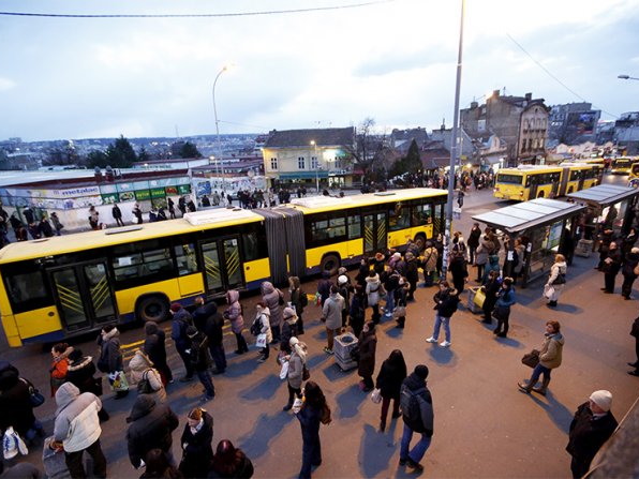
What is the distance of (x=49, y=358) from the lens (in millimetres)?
8872

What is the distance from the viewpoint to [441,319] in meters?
8.45

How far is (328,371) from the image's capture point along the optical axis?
25.6 feet

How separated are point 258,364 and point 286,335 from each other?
4.48 feet

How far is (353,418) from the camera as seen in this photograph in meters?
6.42

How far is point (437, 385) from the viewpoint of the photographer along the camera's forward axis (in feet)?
23.5

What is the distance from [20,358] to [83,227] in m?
17.2

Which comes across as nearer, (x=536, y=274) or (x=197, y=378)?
(x=197, y=378)

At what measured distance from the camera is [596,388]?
6.86 metres

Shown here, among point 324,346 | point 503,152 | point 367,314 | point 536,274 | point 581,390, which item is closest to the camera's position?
point 581,390

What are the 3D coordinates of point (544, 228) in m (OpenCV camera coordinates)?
(8.09, -0.39, 12.26)

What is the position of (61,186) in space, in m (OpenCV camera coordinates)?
(-17.55, -3.58, 22.75)

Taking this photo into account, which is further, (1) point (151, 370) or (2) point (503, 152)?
(2) point (503, 152)

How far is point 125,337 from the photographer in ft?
31.9

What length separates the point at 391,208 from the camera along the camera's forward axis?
14.0m

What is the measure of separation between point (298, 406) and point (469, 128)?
6436 cm

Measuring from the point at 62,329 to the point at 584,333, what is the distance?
13.7 m

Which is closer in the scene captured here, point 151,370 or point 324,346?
point 151,370

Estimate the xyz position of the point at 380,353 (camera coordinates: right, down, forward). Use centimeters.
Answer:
(149, 281, 836)

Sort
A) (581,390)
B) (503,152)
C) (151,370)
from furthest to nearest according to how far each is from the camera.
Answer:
1. (503,152)
2. (581,390)
3. (151,370)

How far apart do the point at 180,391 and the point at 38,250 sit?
533 centimetres

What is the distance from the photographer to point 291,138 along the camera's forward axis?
1846 inches

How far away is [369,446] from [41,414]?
678 centimetres
